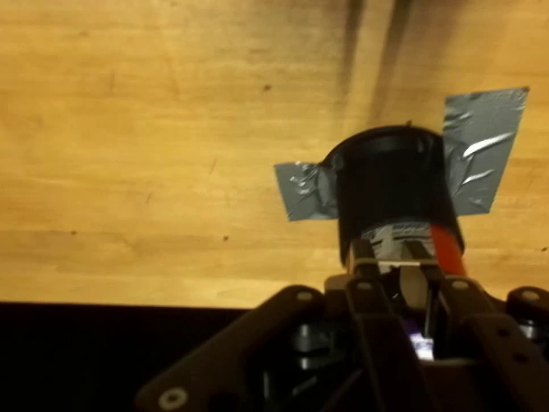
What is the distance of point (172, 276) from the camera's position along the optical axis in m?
0.444

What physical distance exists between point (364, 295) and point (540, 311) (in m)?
0.047

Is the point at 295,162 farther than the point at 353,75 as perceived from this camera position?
Yes

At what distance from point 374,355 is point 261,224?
28.0cm

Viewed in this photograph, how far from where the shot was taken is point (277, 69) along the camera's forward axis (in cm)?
24.0

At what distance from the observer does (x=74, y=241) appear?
40.6 cm

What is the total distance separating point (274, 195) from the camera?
0.332 metres

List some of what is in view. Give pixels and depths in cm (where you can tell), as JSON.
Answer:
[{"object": "rubber band", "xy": [398, 264]}, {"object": "orange-red label", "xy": [447, 252]}, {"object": "black holder", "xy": [396, 177], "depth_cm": 25.7}]

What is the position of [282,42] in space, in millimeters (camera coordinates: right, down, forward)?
(5, -88, 226)

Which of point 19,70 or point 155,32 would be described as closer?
point 155,32

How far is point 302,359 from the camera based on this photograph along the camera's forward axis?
0.120 meters

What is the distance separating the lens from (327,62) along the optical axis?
233mm

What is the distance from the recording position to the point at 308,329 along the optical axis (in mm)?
116

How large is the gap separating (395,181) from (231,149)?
0.113 m

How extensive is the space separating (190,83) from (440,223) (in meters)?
0.169

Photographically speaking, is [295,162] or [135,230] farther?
[135,230]

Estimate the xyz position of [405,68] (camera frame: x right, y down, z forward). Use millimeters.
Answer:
(74, -78, 232)

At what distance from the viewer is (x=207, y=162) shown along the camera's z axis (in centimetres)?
30.7
